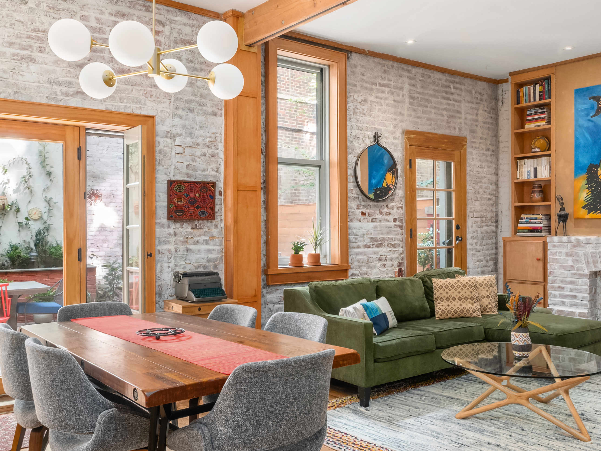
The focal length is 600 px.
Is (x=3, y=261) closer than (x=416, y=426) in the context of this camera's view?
No

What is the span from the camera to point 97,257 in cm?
492

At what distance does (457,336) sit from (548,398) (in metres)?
0.93

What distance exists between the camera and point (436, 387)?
4.72m

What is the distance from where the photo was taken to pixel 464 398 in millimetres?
4374

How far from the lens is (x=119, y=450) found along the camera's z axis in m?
2.24

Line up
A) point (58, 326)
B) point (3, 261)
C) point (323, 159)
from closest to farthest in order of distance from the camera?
point (58, 326)
point (3, 261)
point (323, 159)

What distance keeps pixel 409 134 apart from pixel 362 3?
2.11 m

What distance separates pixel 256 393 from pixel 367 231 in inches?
186

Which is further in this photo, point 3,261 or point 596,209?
point 596,209

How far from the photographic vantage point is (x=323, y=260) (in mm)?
6239

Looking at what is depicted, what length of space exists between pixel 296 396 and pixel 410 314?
3.44m

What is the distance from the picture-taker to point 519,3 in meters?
5.14

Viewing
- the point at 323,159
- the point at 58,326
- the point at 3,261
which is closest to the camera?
the point at 58,326

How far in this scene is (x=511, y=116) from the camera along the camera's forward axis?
24.7 ft

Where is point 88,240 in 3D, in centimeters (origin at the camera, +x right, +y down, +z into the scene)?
(-171, 13, 485)

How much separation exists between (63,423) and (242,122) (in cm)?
362

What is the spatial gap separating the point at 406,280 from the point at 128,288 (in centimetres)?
248

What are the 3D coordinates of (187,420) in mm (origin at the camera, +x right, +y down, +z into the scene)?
(-831, 1441, 4394)

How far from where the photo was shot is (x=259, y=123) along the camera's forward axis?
553 centimetres

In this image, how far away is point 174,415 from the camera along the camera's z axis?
7.83ft

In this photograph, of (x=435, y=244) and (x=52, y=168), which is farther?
(x=435, y=244)

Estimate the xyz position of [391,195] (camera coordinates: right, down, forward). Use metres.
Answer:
(1.03, -0.33, 6.77)
